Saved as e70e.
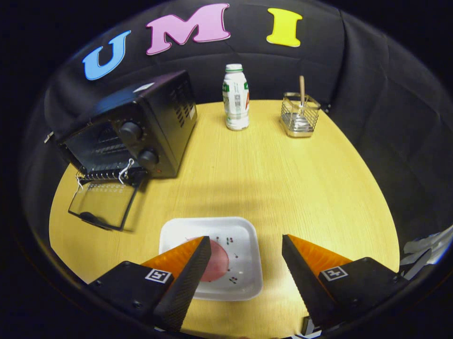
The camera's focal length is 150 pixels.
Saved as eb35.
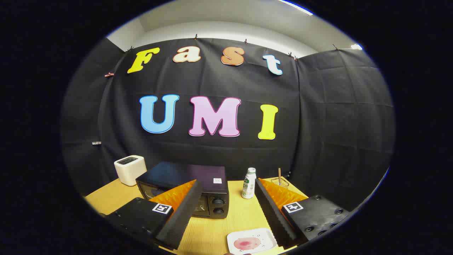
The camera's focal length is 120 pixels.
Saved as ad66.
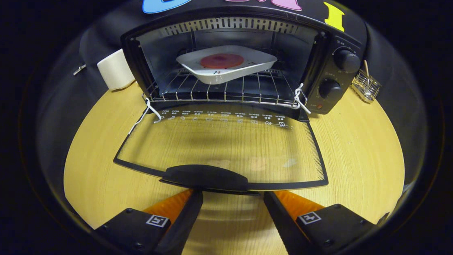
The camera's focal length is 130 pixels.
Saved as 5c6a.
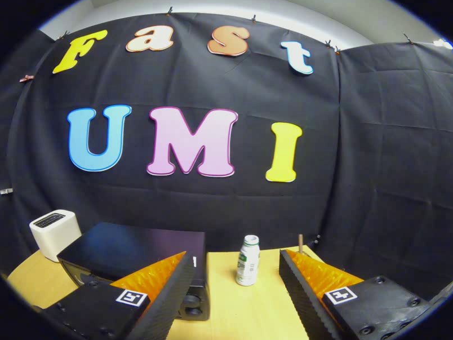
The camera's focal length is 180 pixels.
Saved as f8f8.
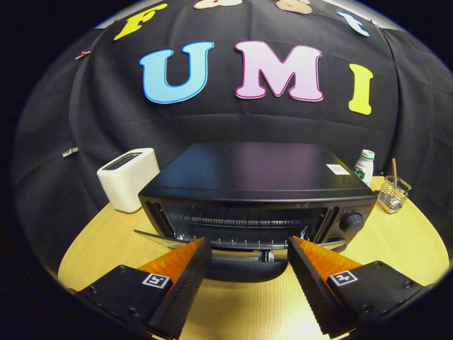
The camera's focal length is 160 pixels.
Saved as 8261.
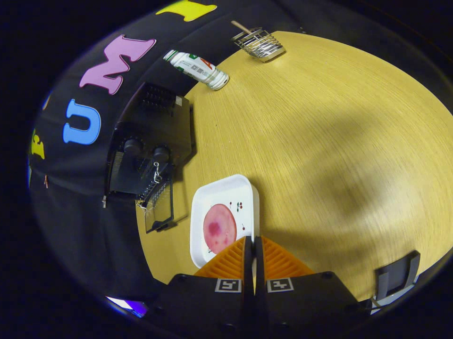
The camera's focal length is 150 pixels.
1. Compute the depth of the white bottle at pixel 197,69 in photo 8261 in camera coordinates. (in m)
0.297 meters
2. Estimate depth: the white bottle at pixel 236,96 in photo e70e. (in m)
0.328 meters
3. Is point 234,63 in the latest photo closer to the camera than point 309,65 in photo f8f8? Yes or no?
Yes
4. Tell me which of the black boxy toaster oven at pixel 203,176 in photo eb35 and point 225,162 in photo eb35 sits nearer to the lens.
The black boxy toaster oven at pixel 203,176 in photo eb35
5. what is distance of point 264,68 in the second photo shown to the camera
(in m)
0.875 meters
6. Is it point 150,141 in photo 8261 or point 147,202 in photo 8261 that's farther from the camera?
Point 147,202 in photo 8261
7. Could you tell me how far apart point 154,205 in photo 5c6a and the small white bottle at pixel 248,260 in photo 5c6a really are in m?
0.522 meters
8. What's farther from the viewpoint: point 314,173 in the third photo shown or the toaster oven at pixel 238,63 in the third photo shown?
The toaster oven at pixel 238,63 in the third photo shown
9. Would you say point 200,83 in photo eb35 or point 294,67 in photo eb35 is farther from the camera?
Point 294,67 in photo eb35
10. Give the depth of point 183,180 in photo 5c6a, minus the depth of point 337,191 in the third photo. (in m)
0.658 meters
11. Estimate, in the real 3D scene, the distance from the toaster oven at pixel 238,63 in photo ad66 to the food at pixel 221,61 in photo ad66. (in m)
0.031 meters
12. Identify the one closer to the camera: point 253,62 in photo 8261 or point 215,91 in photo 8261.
Point 253,62 in photo 8261
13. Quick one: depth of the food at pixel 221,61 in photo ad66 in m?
0.198 meters
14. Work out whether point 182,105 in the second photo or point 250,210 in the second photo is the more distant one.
Point 182,105 in the second photo
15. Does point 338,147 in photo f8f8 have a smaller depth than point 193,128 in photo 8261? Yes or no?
No
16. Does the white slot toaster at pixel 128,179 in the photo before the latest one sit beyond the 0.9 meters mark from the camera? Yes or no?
No
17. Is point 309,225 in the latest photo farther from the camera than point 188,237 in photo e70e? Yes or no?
No
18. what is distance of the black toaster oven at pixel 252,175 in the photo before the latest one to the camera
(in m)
0.222 meters
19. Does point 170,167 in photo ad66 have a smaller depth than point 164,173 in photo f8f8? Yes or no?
Yes
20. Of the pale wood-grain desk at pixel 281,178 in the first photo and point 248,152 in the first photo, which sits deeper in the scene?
Point 248,152 in the first photo
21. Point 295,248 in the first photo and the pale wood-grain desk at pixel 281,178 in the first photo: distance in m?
0.189 meters
